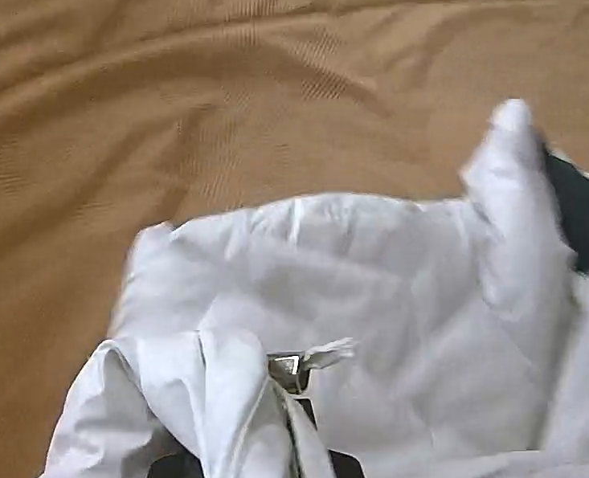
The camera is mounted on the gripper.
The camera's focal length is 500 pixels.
Tell me how far into the scene the tan bedspread @ [22, 66] sits, measured from the camera. No need to be exact. 0.23 m
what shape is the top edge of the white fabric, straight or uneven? It's uneven, with a gently curved middle and a pointed bit sticking up on the right.
Which of these is closer to the viewer: the spot at pixel [23, 312] or the spot at pixel [268, 46]? the spot at pixel [23, 312]
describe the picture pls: A close view of a crumpled white fabric item with a metal zipper pull lying on a wrinkled brown cloth, with dark pieces showing at the bottom and right edges.
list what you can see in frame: White fabric item with a zipper, brown cloth underneath, and some dark parts at the bottom and right edges.
